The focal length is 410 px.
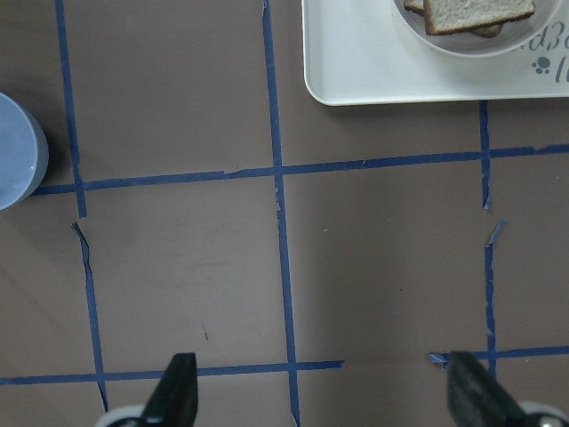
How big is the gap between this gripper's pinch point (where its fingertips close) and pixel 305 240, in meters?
0.332

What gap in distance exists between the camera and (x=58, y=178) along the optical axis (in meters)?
0.497

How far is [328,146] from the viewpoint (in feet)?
1.580

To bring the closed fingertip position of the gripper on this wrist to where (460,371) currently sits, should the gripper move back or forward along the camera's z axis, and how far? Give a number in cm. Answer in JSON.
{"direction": "back", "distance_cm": 2.5}

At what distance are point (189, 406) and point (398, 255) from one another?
0.386m

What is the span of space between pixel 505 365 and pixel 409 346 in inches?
4.60

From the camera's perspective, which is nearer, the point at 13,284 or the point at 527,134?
the point at 527,134

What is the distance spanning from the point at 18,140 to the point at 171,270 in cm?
23.8

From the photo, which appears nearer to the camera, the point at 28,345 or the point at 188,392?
the point at 188,392

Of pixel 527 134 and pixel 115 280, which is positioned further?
pixel 115 280

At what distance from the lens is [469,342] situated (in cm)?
49.2

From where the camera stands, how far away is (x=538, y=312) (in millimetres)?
484

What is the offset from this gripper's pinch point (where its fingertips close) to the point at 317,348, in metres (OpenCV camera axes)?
(0.025, 0.104, 0.341)

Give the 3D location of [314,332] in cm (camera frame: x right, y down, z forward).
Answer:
(3.3, 14.2, 50.0)

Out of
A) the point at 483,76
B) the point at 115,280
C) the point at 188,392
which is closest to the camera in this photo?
the point at 188,392

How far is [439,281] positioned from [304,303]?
0.161 m

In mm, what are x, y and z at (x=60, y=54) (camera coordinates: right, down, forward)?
(-268, -189, 485)

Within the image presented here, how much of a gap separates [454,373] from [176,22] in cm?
47.4

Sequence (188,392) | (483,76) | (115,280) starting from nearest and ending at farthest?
1. (188,392)
2. (483,76)
3. (115,280)

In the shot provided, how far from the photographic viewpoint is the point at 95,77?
48.6cm

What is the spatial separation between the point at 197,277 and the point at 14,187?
0.243 metres

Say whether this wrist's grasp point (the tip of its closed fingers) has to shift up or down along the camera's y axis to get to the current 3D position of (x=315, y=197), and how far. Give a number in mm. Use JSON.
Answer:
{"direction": "up", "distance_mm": 78}

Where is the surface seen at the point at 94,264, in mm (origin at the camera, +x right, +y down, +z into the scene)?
(-235, 60, 504)

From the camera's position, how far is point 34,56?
486mm

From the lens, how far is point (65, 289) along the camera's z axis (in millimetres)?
507

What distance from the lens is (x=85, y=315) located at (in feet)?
1.670

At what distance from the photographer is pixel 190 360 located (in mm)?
140
